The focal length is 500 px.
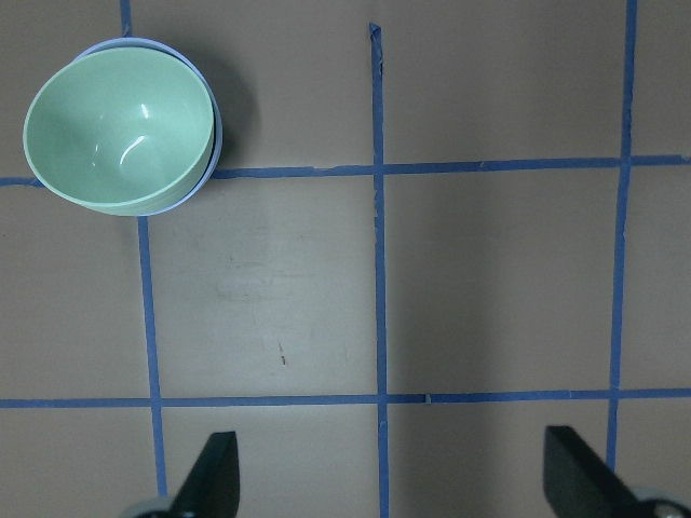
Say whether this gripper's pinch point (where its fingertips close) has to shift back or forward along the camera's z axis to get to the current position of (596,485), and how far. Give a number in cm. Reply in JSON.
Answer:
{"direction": "back", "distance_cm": 4.7}

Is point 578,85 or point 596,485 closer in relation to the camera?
point 596,485

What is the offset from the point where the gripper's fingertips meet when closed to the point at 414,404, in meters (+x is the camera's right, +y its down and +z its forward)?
(0.057, 0.093, 0.367)

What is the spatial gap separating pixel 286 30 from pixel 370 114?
0.113 meters

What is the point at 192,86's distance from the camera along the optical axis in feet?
1.425

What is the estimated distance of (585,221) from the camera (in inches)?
19.58

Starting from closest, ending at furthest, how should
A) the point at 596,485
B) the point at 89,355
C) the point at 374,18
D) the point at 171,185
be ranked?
the point at 596,485 < the point at 171,185 < the point at 374,18 < the point at 89,355

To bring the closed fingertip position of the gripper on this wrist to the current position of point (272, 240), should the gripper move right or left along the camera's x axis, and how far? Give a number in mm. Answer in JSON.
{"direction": "left", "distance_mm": 89}

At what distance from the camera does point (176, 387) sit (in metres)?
0.531

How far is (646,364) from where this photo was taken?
51.3cm

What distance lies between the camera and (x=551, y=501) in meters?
0.141

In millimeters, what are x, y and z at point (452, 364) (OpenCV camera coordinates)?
(108, 107, 520)

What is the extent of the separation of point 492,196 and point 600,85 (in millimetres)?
145

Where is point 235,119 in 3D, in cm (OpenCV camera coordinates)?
(-11.1, -14.0, 49.3)

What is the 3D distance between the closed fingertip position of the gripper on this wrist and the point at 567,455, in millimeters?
54

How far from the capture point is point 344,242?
506 mm

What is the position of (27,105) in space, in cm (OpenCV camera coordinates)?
(-31.9, -15.5, 49.6)

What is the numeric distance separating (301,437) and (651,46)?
1.706 ft

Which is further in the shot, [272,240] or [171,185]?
[272,240]

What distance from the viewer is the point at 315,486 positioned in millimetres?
542

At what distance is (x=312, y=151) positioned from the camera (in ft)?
1.624

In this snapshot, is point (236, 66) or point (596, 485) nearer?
point (596, 485)

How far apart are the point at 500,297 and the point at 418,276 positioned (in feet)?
0.283

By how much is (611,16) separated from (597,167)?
0.141 metres

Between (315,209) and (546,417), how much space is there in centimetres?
32.4

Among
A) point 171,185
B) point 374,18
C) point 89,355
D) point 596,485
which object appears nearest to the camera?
point 596,485

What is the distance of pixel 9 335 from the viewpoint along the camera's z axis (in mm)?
527
